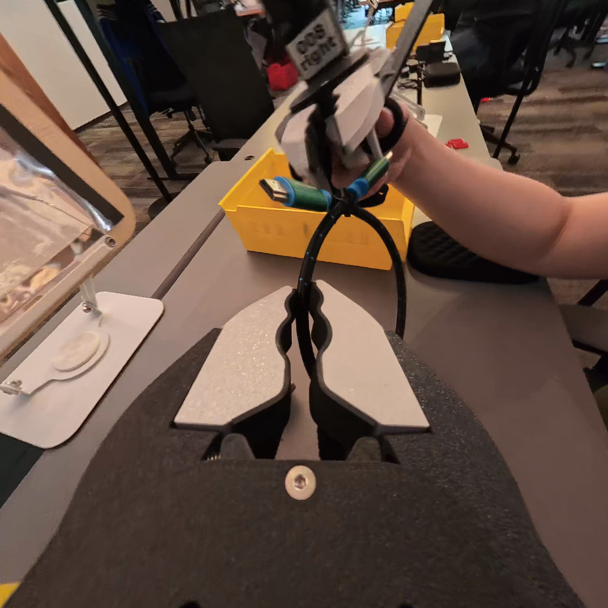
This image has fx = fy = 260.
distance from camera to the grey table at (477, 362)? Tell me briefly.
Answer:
The grey table at (477, 362) sits 30.3 centimeters from the camera.
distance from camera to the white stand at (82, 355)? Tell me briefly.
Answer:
The white stand at (82, 355) sits 36.3 centimeters from the camera.
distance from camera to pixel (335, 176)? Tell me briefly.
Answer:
Pixel (335, 176) sits 22.8 centimeters from the camera.
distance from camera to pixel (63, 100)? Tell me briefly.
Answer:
Pixel (63, 100) sits 364.0 centimeters from the camera.
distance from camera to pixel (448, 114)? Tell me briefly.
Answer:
Pixel (448, 114) sits 85.1 centimeters from the camera.
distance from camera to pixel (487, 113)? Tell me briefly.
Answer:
Pixel (487, 113) sits 240.4 centimeters from the camera.
